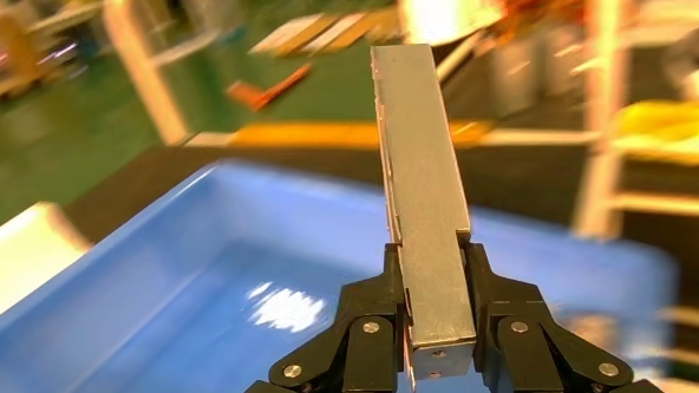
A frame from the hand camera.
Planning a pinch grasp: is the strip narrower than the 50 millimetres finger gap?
yes
